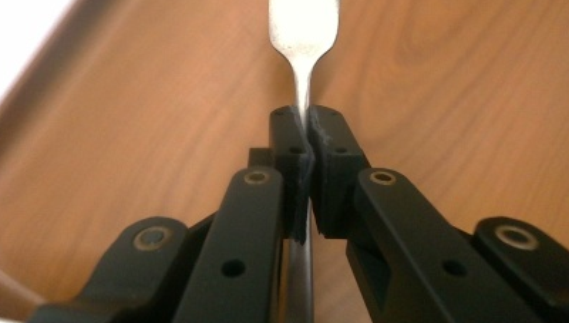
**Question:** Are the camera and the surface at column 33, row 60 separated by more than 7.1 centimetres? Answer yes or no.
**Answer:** Yes.

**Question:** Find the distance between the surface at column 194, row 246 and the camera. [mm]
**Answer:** Approximately 66 millimetres.

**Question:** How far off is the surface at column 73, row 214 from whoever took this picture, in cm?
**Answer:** Looks like 12.0 centimetres.

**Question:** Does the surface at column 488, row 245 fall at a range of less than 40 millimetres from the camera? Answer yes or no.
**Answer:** No.

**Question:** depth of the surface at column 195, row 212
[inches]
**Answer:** It's roughly 4.9 inches from the lens.

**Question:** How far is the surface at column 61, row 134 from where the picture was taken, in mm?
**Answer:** Around 121 millimetres.

